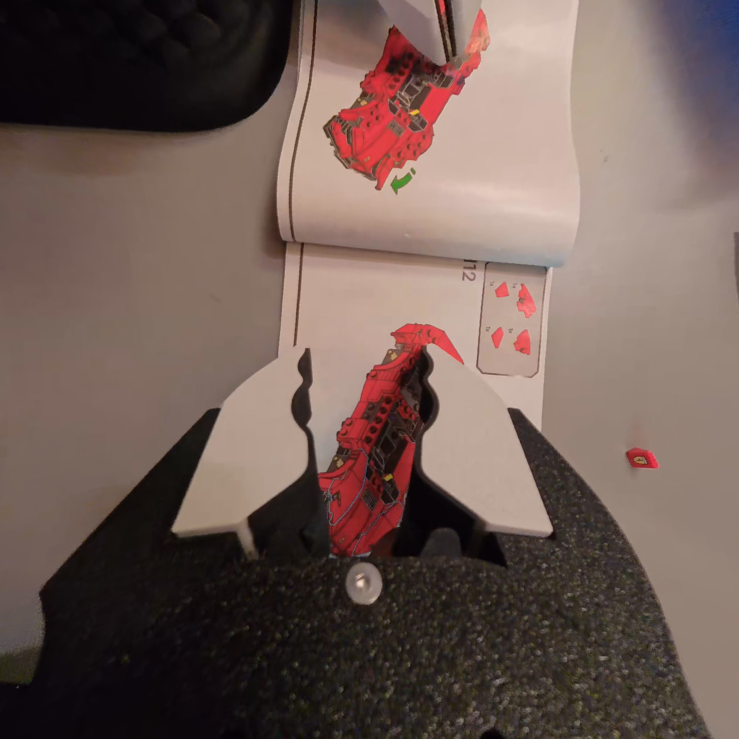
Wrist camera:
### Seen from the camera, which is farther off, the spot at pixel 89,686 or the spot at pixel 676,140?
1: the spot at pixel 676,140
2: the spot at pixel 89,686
1

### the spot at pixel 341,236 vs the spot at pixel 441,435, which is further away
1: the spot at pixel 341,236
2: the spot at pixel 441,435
1

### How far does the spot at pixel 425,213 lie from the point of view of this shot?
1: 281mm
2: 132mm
2

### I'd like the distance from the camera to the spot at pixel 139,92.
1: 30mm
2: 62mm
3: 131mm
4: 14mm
3

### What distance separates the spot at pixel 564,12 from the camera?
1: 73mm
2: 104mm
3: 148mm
3

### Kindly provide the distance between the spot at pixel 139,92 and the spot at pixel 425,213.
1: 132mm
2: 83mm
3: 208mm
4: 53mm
1

